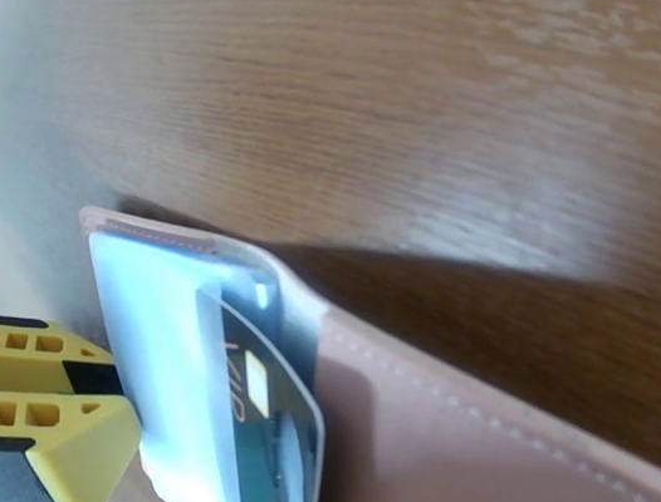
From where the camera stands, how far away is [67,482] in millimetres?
111

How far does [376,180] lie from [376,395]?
3.2cm

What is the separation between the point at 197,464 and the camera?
0.12 m

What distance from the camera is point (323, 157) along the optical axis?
0.279 ft

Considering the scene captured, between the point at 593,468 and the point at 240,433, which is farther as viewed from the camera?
the point at 240,433

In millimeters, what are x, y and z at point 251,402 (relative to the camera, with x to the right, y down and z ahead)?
(-15, 28, 95)

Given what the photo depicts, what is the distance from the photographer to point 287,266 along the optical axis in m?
0.09

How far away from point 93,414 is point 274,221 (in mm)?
76

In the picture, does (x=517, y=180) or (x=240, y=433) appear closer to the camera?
(x=517, y=180)

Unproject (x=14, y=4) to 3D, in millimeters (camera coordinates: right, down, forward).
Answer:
(-125, -100, 164)

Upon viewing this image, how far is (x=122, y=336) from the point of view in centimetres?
13.3

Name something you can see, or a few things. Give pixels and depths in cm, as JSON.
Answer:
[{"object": "dark card", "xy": [268, 449], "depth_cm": 9.6}]

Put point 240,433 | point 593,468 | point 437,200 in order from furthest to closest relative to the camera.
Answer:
point 240,433 > point 437,200 > point 593,468

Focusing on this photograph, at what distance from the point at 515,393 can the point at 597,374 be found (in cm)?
1.4

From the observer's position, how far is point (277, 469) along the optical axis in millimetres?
96

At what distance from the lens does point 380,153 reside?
78mm

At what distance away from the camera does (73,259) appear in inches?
6.81
